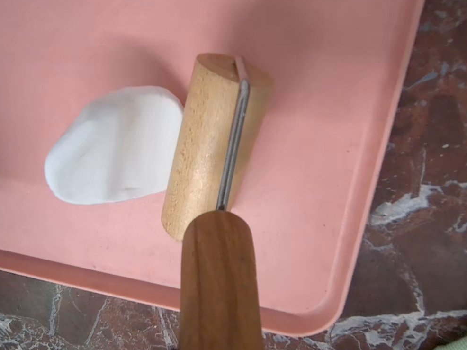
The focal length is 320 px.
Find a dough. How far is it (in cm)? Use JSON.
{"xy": [109, 161], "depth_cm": 17.8}
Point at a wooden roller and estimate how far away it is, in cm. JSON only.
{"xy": [191, 196], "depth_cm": 16.3}
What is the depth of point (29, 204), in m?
0.253
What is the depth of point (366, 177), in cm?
18.0
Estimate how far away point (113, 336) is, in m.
0.296
